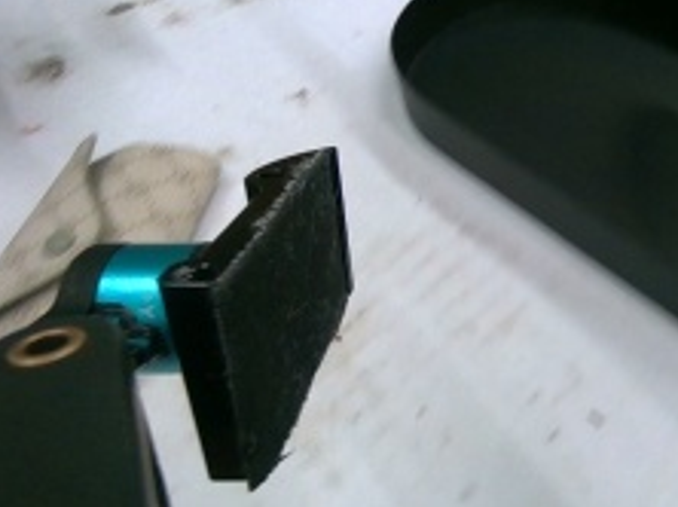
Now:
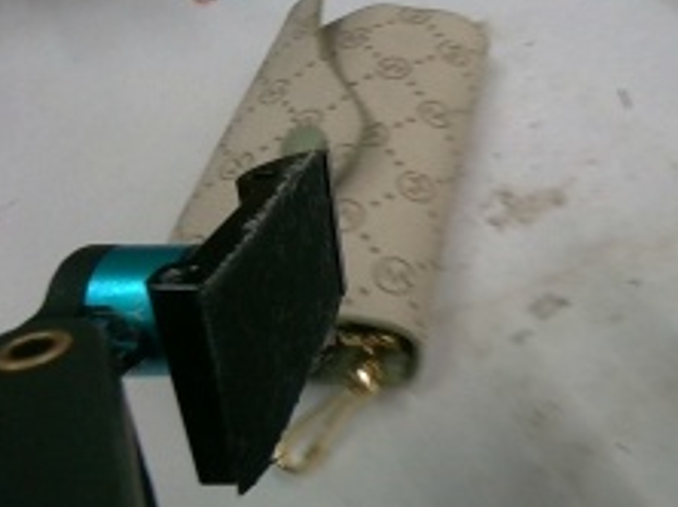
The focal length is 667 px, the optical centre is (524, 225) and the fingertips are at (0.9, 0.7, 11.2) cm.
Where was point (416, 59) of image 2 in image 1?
[154, 183]
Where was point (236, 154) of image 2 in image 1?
[19, 249]
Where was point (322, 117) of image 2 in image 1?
[76, 225]
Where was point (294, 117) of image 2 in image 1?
[58, 225]
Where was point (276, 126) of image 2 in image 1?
[47, 231]
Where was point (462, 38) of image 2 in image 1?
[192, 167]
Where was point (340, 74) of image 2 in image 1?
[96, 195]
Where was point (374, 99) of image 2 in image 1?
[117, 212]
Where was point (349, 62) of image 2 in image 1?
[105, 187]
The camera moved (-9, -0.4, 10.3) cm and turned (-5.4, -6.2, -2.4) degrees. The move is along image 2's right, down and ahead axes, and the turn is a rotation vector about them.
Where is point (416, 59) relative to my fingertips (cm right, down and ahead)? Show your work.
Same point in image 1: (154, 183)
Lens distortion: small
Corrected for the turn = (154, 183) rotated by (5.4, 6.2, 2.4) degrees = (243, 110)
Disparity in x = 243 - 416 = -173 px
Pixels from centre = 243 - 524 = -281 px
Depth = (focal length × move right - pixels from centre × move ahead) / disparity = (667 × (-9) - (-281) × 10.3) / (-173) = (-6003 - (-2894.3)) / (-173) = -3108.7 / (-173) = 18.0 cm
Right of the camera = (x - centre x) × depth / focal length = (416 - 524) × 18.0 / 667 = -2.9 cm
Down from the camera = (y - centre y) × depth / focal length = (59 - 225) × 18.0 / 667 = -4.5 cm
Offset = (right, down, depth) - fingertips = (-2.9, -4.5, 18.0) - (0.9, 0.7, 11.2) = (-3.8, -5.2, 6.8) cm
Between the fingers? no
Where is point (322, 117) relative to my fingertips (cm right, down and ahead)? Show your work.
Same point in image 1: (76, 225)
Lens distortion: small
Corrected for the turn = (76, 225) rotated by (5.4, 6.2, 2.4) degrees = (174, 148)
Disparity in x = 174 - 322 = -148 px
Pixels from centre = 174 - 524 = -350 px
Depth = (focal length × move right - pixels from centre × move ahead) / disparity = (667 × (-9) - (-350) × 10.3) / (-148) = (-6003 - (-3605)) / (-148) = -2398 / (-148) = 16.2 cm
Right of the camera = (x - centre x) × depth / focal length = (322 - 524) × 16.2 / 667 = -4.9 cm
Down from the camera = (y - centre y) × depth / focal length = (117 - 225) × 16.2 / 667 = -2.6 cm
Offset = (right, down, depth) - fingertips = (-4.9, -2.6, 16.2) - (0.9, 0.7, 11.2) = (-5.8, -3.3, 5.0) cm
Between the fingers? no
